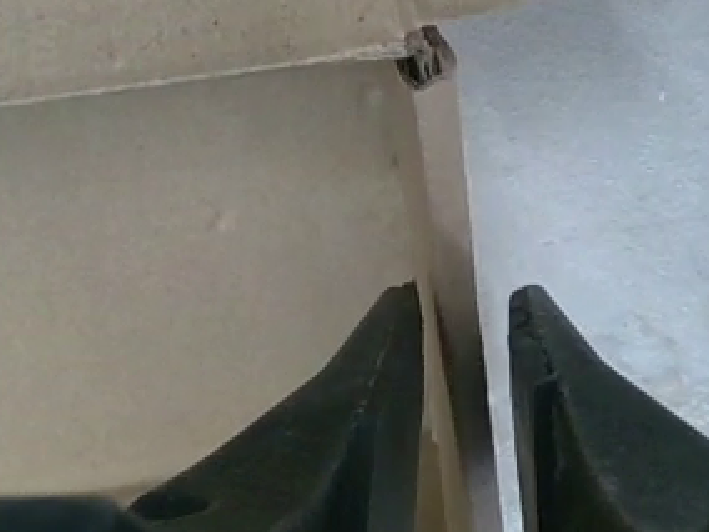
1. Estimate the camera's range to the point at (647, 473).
Looks like 74 mm.
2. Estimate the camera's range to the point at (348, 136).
Looks like 168 mm.
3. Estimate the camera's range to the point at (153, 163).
Looks like 167 mm.
